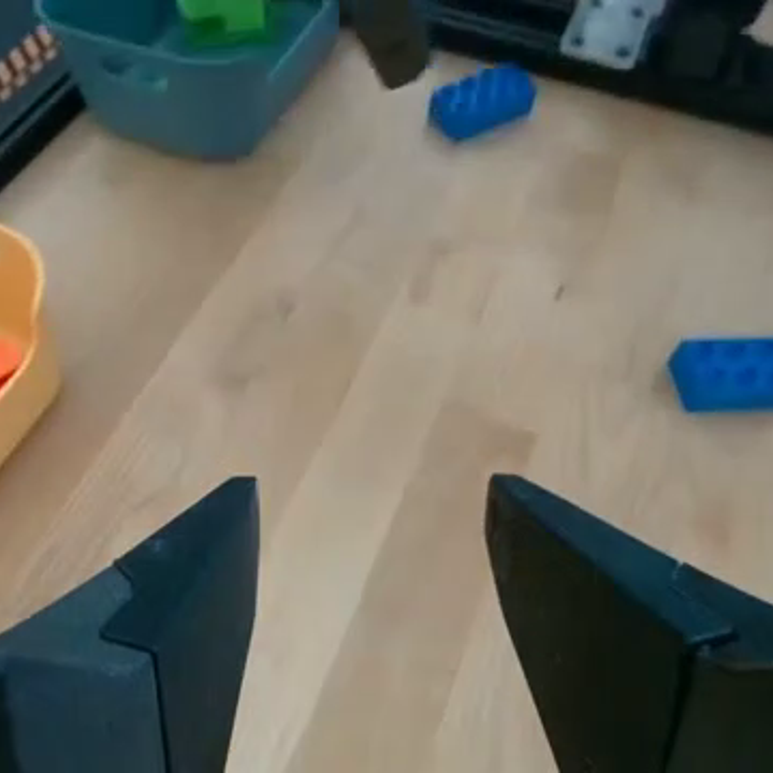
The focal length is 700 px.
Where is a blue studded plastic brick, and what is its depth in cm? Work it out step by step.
Position in the image: (737, 374)
Opposite edges: (748, 340), (750, 409)
Size in pixels = √((750 − 748)² + (409 − 340)²) = 69 px
Real size ≈ 3.3 cm
Depth = focal length × real size / size in pixels = 700 × 3.3 / 69 = 33.5 cm
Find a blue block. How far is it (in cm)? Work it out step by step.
Position in the image: (479, 104)
Opposite edges: (431, 122), (533, 82)
Size in pixels = √((533 − 431)² + (122 − 82)²) = 110 px
Real size ≈ 7.2 cm
Depth = focal length × real size / size in pixels = 700 × 7.2 / 110 = 45.8 cm
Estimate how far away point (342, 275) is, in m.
0.390
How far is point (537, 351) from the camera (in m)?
0.362
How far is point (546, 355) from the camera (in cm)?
36.0
